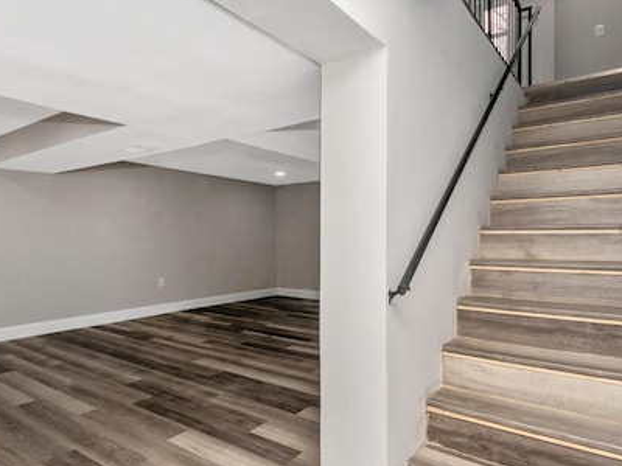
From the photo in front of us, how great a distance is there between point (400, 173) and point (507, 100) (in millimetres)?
2366

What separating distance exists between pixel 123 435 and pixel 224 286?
4.77 m

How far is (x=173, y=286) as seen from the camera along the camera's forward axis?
6383 millimetres

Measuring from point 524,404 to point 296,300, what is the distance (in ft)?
18.6

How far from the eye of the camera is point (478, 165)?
2925 mm

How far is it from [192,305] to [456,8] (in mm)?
5467

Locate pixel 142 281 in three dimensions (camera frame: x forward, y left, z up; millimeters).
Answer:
(5918, 2456, -709)

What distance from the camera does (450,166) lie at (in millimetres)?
2506

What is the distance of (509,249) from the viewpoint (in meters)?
2.88

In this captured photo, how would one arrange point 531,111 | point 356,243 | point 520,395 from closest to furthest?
1. point 356,243
2. point 520,395
3. point 531,111

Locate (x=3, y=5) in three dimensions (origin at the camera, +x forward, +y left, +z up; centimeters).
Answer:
(144, 112, 83)

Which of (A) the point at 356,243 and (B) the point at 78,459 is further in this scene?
(B) the point at 78,459

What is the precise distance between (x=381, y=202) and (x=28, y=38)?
1.63m

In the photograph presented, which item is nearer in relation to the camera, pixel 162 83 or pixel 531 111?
pixel 162 83

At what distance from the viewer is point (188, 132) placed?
330 centimetres

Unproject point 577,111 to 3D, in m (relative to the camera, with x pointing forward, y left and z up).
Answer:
(3.70, -2.06, 0.96)

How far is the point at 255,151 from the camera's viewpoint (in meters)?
4.77

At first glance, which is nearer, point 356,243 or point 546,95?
point 356,243

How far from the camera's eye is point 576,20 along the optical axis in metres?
5.86

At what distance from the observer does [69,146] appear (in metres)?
3.52

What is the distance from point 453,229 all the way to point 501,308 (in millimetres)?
483

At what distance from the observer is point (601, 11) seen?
18.7ft

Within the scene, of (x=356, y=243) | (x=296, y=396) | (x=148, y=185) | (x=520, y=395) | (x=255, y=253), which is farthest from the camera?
(x=255, y=253)
